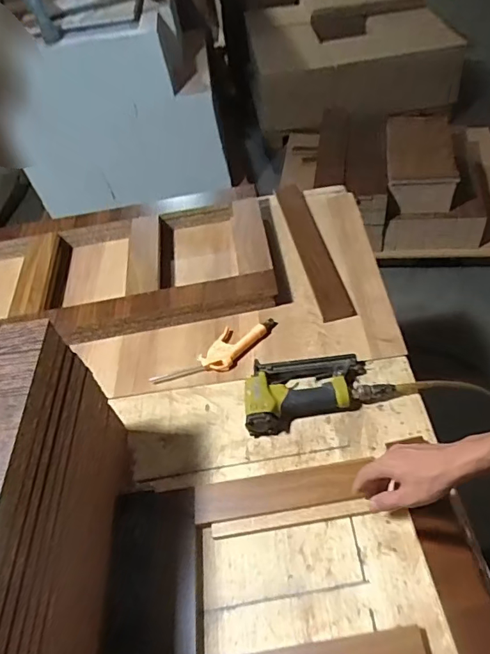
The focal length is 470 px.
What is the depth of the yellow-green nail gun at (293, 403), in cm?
77.6
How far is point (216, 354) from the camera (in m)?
0.848
